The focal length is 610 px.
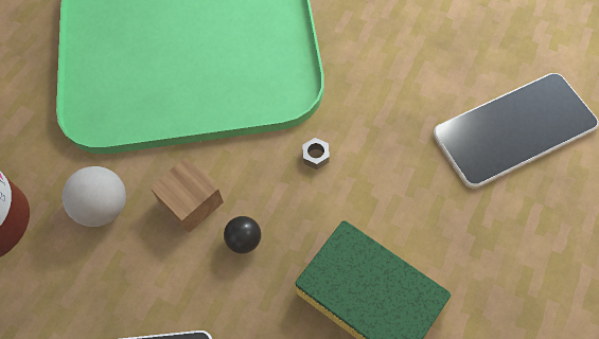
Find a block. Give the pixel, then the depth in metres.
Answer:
[187, 194], 0.569 metres

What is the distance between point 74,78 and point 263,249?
0.941ft

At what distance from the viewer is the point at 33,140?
25.13 inches

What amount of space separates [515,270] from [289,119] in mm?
261

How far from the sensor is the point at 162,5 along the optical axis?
706mm

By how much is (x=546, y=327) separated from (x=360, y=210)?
195mm

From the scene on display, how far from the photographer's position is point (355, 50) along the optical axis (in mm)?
674

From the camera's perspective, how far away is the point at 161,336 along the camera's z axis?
53.9 centimetres

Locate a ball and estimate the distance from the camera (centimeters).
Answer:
(93, 196), 55.0 centimeters

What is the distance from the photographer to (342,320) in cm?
51.6

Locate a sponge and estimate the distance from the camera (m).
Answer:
(372,293), 0.523 m

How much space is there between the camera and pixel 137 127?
63.7cm

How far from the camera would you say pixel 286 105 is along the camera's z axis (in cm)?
64.3

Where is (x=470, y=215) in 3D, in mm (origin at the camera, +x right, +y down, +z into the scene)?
(164, 44, 586)

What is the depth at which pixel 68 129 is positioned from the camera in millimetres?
639

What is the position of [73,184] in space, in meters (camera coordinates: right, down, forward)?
(-0.204, 0.014, 0.554)
